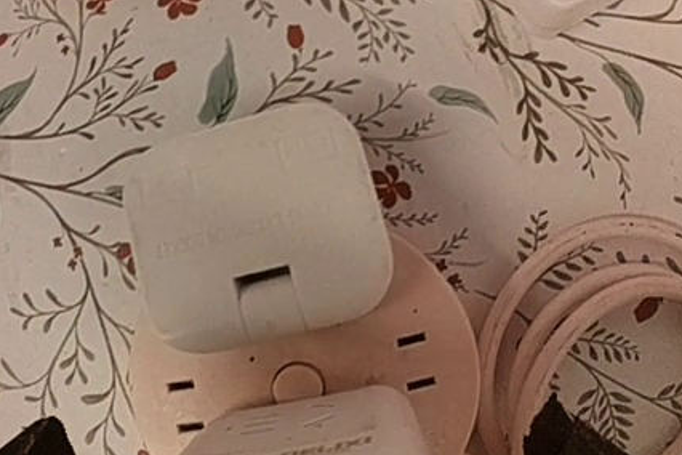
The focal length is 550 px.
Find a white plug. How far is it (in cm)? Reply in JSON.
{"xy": [261, 241], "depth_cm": 13.1}
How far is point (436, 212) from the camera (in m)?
0.173
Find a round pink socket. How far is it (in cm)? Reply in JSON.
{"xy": [410, 345], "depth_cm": 14.1}
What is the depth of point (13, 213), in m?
0.192
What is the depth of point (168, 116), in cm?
19.0
